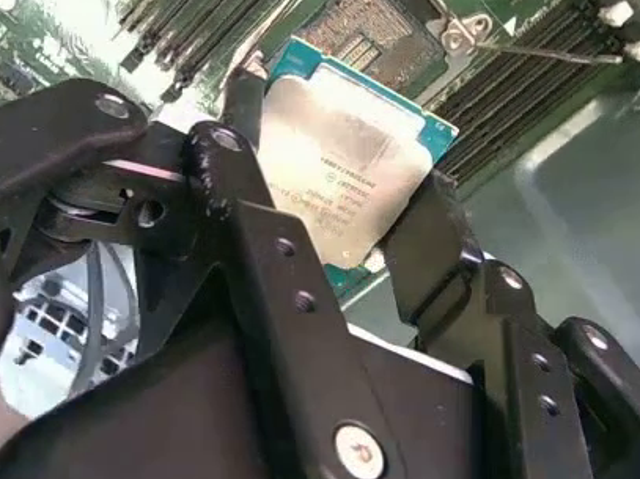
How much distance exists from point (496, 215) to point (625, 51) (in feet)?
0.288

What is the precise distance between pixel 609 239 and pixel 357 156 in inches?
5.33

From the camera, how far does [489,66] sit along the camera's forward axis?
26.8 centimetres

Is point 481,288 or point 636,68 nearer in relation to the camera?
point 481,288

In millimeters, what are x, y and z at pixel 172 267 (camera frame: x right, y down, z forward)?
(-25, 5, 105)

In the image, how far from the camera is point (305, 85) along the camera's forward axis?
133 mm

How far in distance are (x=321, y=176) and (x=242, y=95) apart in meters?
0.026

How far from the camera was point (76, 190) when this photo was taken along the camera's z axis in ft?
0.323

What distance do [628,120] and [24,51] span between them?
10.17 inches

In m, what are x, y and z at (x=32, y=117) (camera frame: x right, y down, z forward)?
(-0.042, -0.018, 0.089)

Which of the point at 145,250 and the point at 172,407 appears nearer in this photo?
the point at 172,407

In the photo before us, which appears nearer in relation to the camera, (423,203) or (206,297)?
(206,297)

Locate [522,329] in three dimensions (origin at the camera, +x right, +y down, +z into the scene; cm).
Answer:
(3.3, 1.4, 10.3)

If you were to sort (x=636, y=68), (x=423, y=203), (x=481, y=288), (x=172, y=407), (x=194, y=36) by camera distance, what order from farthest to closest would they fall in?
(x=636, y=68)
(x=194, y=36)
(x=423, y=203)
(x=481, y=288)
(x=172, y=407)

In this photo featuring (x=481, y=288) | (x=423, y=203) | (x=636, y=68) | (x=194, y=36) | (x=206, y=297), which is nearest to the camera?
(x=206, y=297)

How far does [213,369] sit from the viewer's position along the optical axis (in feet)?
0.238

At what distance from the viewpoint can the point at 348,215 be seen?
0.490ft

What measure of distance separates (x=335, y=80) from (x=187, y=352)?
0.079m

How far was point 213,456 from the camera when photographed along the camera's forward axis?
6.4cm

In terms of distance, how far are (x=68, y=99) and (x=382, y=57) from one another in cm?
18.6

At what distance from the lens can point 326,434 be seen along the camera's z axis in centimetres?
6.3

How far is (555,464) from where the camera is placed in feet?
0.259

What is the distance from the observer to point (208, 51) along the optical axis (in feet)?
0.840
